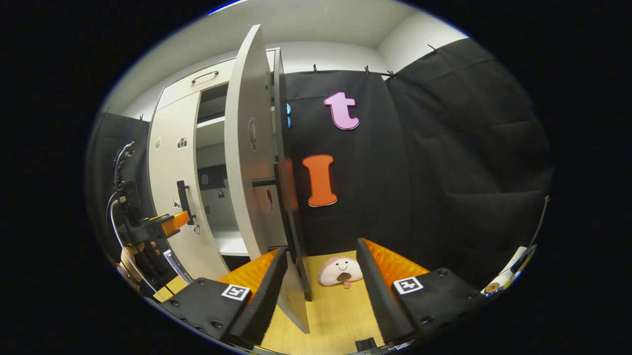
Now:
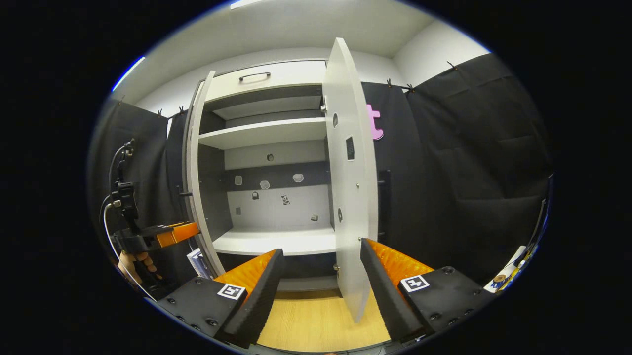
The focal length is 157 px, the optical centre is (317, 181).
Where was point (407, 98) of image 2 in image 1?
[387, 84]
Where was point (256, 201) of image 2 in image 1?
[221, 200]
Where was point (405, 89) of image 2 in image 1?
[385, 76]
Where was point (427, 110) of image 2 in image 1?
[410, 95]
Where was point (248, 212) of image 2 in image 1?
[216, 210]
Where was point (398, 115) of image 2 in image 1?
[377, 102]
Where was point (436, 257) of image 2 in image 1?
[425, 258]
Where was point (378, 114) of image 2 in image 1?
[353, 102]
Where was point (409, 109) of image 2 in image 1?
[388, 95]
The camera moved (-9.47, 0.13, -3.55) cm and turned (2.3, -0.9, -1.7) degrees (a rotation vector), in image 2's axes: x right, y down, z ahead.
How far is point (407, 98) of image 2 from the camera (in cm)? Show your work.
In image 1: (387, 84)
Lens distortion: too large to triangulate
Estimated depth ~ 53.2 cm
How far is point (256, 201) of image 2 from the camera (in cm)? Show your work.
In image 1: (221, 200)
Lens distortion: too large to triangulate
Estimated depth ~ 43.6 cm
